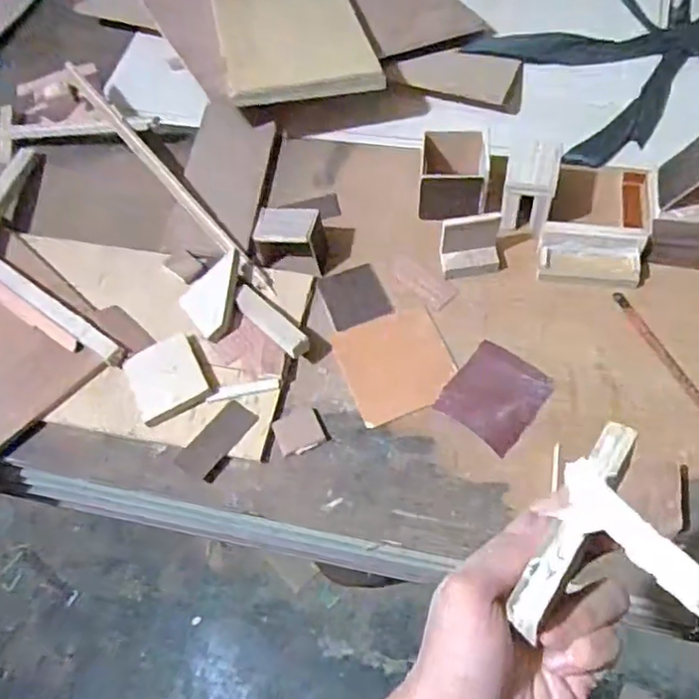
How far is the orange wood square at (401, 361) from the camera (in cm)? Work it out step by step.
Opposite edges: (346, 384), (445, 344)
Real size ≈ 10.7 cm
Apparent size = √((445 - 346)² + (384 - 344)²) = 107 px
Focal length ≈ 630 px
Depth = focal length × real size / apparent size = 630 × 10.7 / 107 = 63.0 cm
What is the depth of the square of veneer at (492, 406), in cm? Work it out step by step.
Opposite edges: (522, 359), (470, 430)
Real size ≈ 8.6 cm
Apparent size = √((522 - 470)² + (430 - 359)²) = 88 px
Depth = focal length × real size / apparent size = 630 × 8.6 / 88 = 61.6 cm
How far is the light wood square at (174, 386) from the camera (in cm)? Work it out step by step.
Opposite edges: (132, 395), (204, 359)
Real size ≈ 7.9 cm
Apparent size = √((204 - 132)² + (395 - 359)²) = 80 px
Depth = focal length × real size / apparent size = 630 × 7.9 / 80 = 62.2 cm
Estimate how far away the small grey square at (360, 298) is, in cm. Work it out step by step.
Opposite edges: (325, 307), (382, 286)
Real size ≈ 6.6 cm
Apparent size = √((382 - 325)² + (307 - 286)²) = 61 px
Depth = focal length × real size / apparent size = 630 × 6.6 / 61 = 68.2 cm
